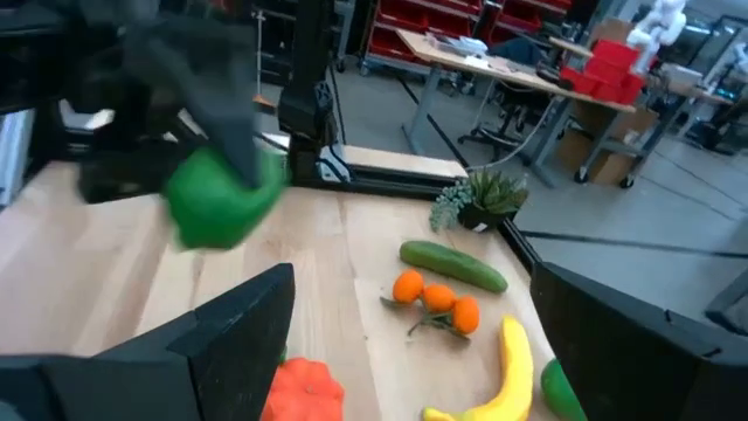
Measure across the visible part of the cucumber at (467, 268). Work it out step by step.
Real size ≈ 15.9 cm
Edge pixels: (400, 246), (505, 281)
Size in the image = √((505 − 400)² + (281 − 246)²) = 111 px
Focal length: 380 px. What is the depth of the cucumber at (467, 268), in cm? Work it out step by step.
Depth = focal length × real size ÷ size in the image = 380 × 15.9 ÷ 111 = 54.4 cm
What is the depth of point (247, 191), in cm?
17.1
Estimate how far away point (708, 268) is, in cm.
264.6
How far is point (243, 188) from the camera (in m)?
0.170
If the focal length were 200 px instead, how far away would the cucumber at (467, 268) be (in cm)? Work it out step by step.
Depth = focal length × real size ÷ size in the image = 200 × 15.9 ÷ 111 = 28.6 cm
